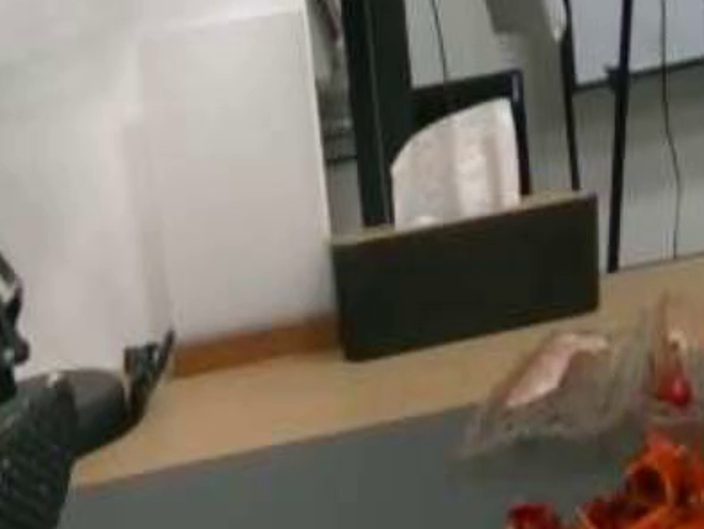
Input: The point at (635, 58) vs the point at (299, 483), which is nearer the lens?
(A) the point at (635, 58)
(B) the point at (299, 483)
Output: (B)
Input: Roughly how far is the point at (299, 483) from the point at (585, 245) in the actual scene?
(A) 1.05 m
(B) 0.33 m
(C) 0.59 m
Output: (B)
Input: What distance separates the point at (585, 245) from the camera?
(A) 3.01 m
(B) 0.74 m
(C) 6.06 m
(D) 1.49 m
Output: (B)
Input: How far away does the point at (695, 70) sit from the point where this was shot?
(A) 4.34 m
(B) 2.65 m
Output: (B)
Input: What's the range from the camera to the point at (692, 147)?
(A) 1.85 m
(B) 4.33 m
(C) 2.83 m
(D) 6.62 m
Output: (C)
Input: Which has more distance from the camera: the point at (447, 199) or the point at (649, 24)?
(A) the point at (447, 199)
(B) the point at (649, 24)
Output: (B)
